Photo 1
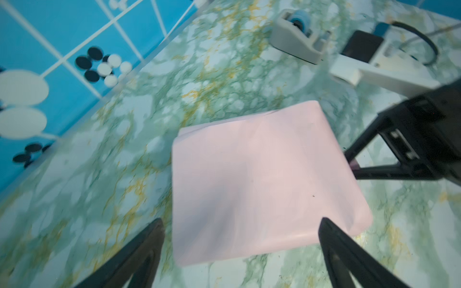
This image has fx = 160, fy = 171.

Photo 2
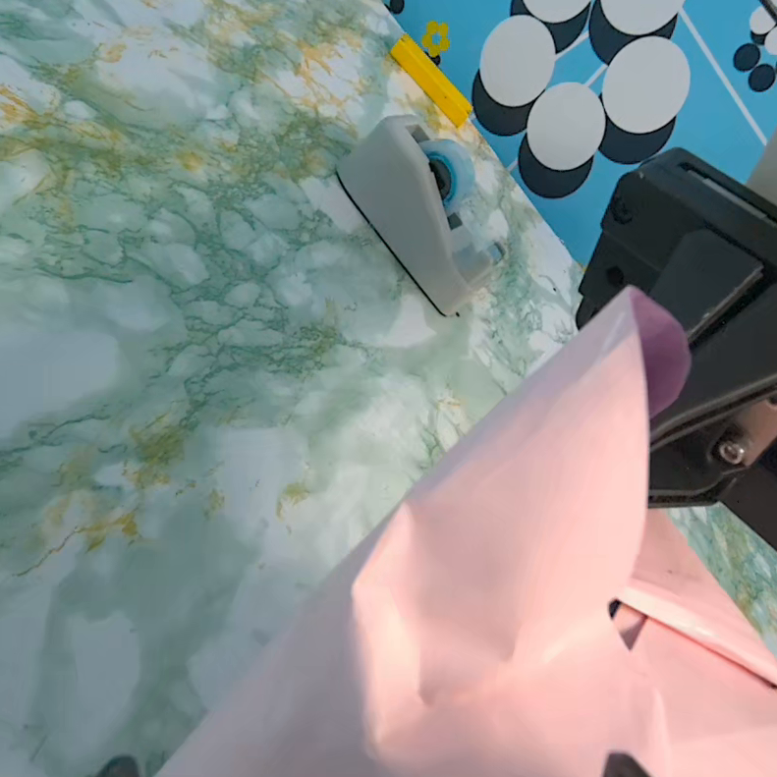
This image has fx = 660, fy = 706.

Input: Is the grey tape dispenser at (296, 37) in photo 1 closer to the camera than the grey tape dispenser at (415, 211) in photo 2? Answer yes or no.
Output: yes
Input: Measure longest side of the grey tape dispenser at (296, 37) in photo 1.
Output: 11.5 centimetres
